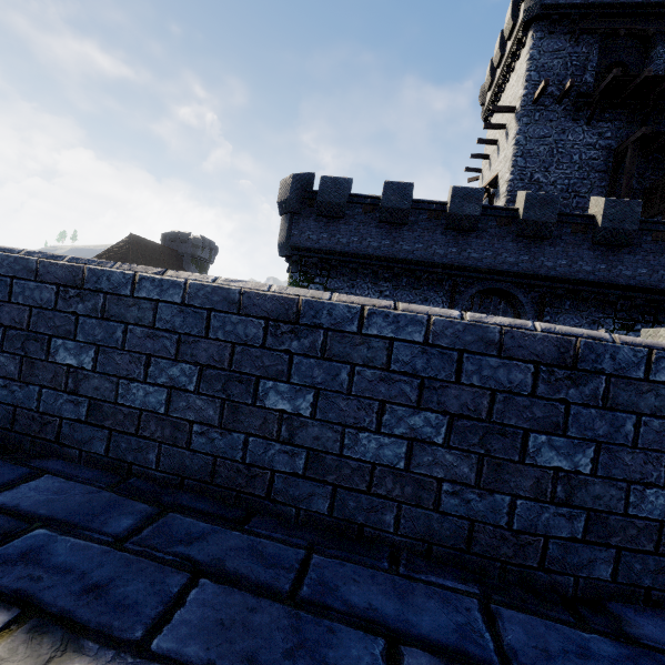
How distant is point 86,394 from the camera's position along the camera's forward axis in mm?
1752

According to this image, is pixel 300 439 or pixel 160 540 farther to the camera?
pixel 300 439

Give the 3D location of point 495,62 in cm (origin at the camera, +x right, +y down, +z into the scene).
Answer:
(1184, -1963, 2556)

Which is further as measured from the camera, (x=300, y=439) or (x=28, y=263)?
(x=28, y=263)

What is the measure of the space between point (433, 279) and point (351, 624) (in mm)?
16626

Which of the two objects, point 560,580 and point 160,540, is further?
point 560,580

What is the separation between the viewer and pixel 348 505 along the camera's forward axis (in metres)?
1.53

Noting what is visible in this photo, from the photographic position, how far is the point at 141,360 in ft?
5.58

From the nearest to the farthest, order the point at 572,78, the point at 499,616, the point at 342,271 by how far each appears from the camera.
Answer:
the point at 499,616, the point at 342,271, the point at 572,78

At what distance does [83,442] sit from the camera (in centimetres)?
175

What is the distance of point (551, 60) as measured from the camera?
20039 millimetres

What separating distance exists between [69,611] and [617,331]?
19.4m

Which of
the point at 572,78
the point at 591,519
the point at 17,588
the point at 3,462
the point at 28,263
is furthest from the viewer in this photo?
the point at 572,78

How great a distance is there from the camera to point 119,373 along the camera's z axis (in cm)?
172

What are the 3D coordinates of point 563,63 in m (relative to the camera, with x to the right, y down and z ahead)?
(13.02, -15.19, 19.93)

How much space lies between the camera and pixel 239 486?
1615 mm

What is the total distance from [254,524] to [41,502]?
0.85m

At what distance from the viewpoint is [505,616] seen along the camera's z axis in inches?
48.0

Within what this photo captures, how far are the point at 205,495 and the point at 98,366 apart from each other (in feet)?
2.71

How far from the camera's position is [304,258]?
58.1 feet

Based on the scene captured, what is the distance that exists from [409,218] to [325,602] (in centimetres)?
1681

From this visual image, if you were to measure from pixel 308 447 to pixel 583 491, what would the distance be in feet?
3.59

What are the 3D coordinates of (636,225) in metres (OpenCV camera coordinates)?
(12.18, -4.29, 14.39)
